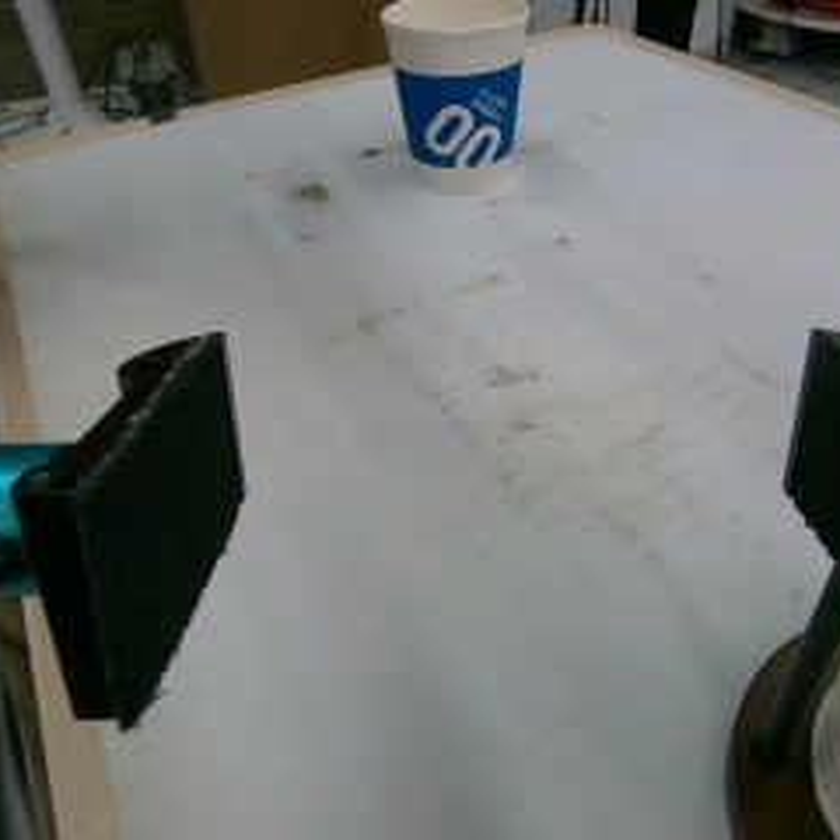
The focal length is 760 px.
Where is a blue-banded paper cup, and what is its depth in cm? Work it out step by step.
Position in the image: (456, 40)
Edges: (400, 96), (519, 96)
Apparent size = 519 - 400 = 119 px
Actual size ≈ 6.5 cm
Distance = focal length * actual size / apparent size = 760 * 6.5 / 119 = 41.5 cm
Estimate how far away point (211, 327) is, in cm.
35.0
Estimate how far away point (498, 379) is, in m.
0.311
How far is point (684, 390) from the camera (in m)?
0.301
